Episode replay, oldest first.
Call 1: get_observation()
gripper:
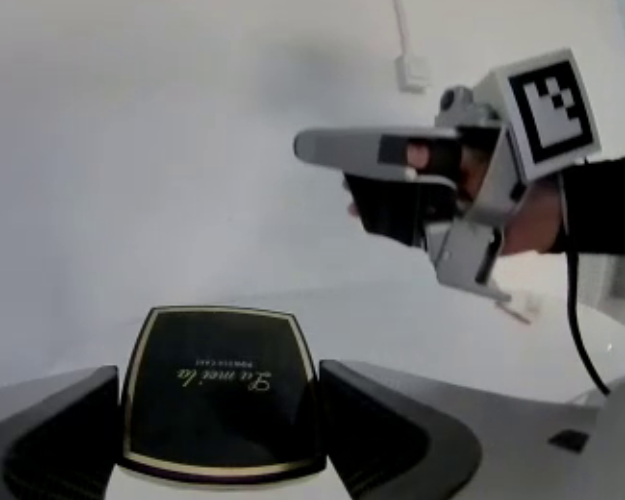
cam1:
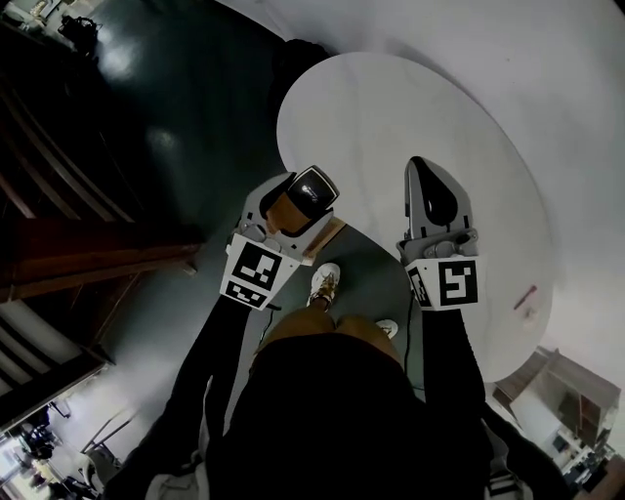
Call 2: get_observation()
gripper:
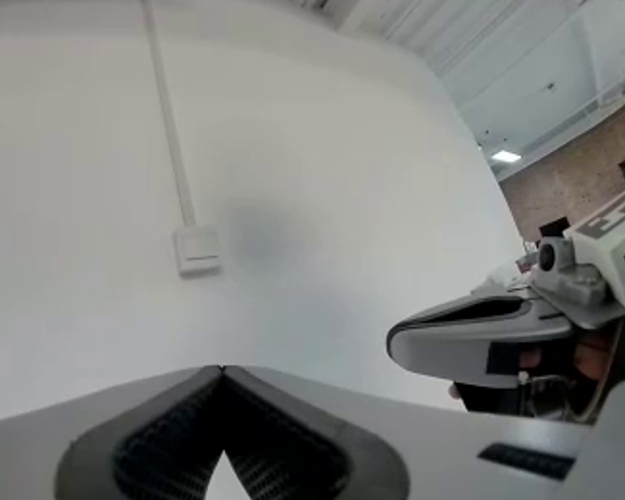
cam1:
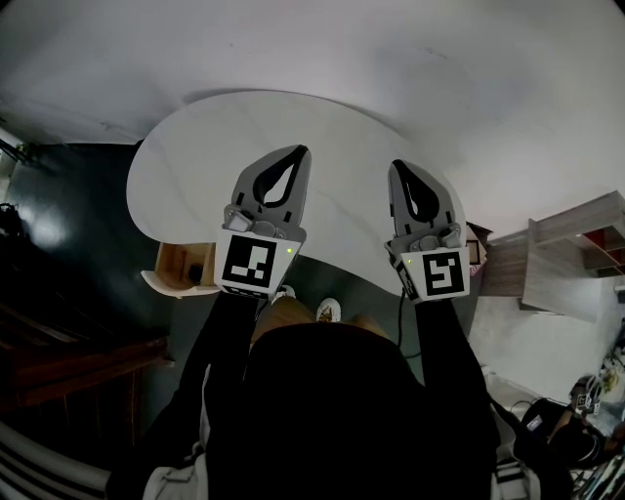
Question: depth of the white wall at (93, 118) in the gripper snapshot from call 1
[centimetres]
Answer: 51.9 centimetres.

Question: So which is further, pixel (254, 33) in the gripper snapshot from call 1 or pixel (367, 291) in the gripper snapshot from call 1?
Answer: Pixel (367, 291) in the gripper snapshot from call 1.

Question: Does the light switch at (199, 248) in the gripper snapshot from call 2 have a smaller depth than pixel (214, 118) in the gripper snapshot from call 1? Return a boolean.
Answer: True

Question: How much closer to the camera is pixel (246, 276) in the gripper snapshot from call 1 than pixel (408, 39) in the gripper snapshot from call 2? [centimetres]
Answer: 108.2 centimetres.

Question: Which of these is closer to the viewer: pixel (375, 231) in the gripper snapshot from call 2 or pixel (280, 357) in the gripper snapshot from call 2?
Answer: Pixel (280, 357) in the gripper snapshot from call 2.

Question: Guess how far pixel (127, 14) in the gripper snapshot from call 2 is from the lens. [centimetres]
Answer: 61.6 centimetres.

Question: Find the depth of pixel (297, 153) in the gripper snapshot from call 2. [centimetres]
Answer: 79.4 centimetres.

